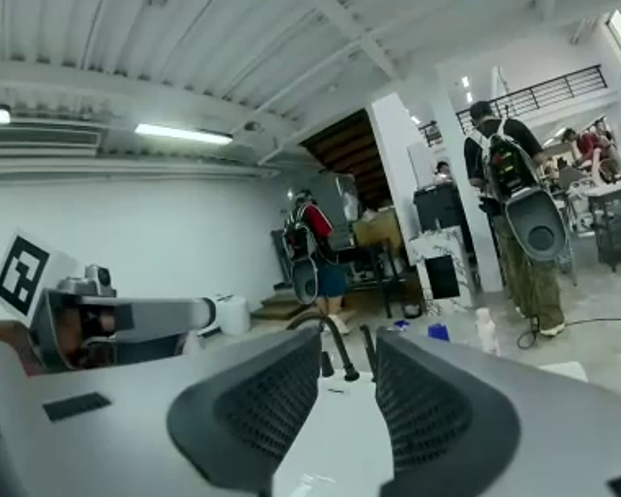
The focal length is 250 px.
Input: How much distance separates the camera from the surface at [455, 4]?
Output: 1.32 m
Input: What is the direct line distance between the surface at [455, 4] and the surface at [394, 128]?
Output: 2.00 m
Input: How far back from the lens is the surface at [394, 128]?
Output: 3.28 m
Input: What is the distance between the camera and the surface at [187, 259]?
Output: 3.60 m
